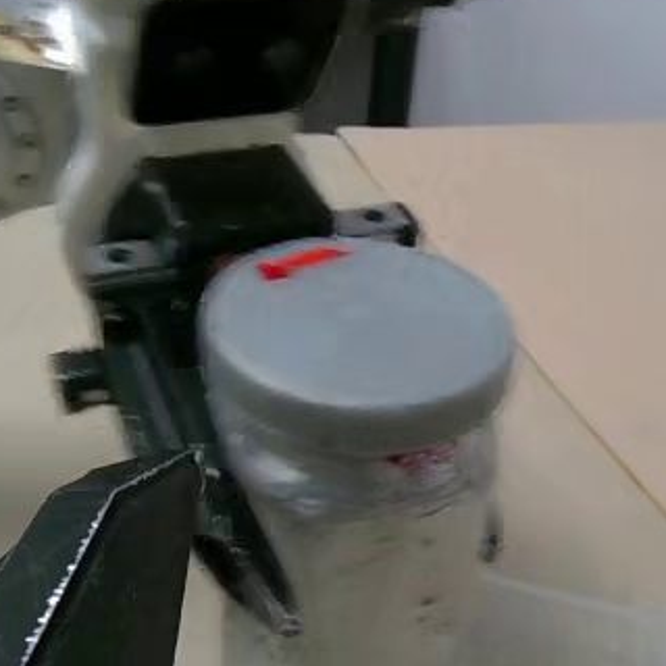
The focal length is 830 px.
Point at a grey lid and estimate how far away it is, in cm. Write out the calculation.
Pixel: (373, 350)
Opposite edges: (202, 347), (513, 347)
Span in the image = 513 - 202 = 311 px
Real span ≈ 4.6 cm
Distance = focal length * real span / span in the image = 830 * 4.6 / 311 = 12.3 cm
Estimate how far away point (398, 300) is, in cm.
13.2
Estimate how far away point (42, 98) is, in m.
0.214
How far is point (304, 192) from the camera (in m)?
0.182
